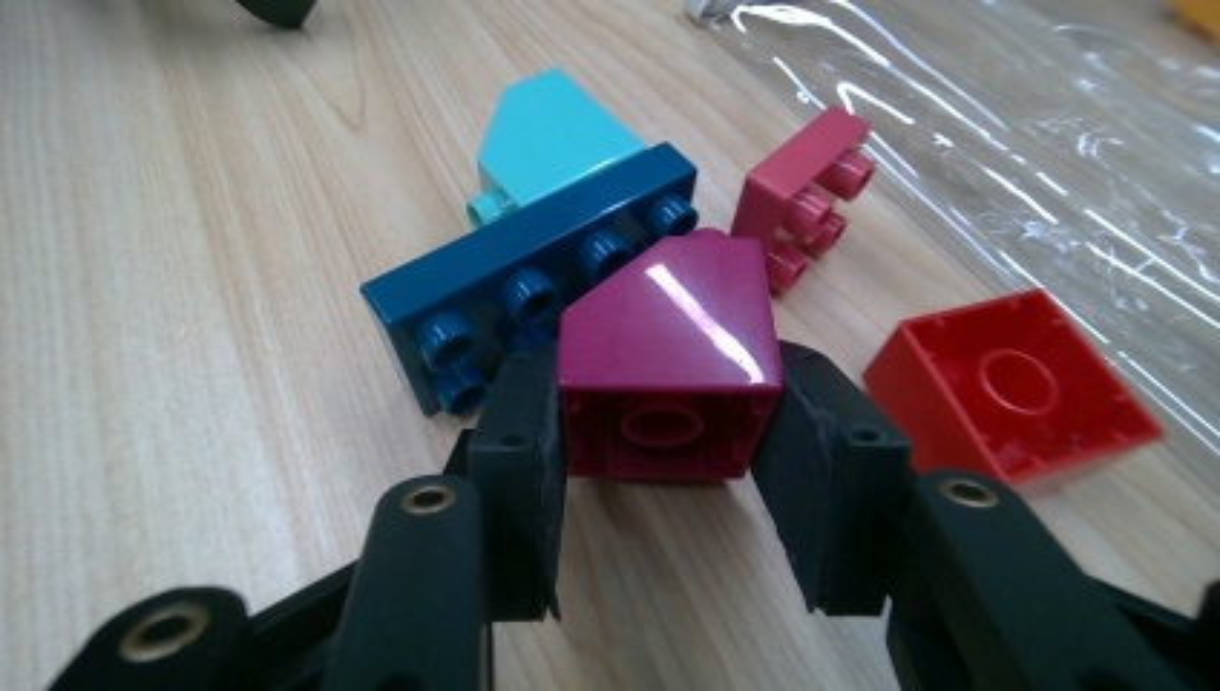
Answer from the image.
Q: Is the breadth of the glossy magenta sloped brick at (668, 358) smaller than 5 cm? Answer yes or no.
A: Yes.
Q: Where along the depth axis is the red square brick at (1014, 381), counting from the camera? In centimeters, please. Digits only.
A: 11.0
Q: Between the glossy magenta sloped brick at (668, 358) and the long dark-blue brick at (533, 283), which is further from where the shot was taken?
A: long dark-blue brick
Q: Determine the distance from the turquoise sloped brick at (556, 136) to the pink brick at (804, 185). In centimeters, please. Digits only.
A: 4.8
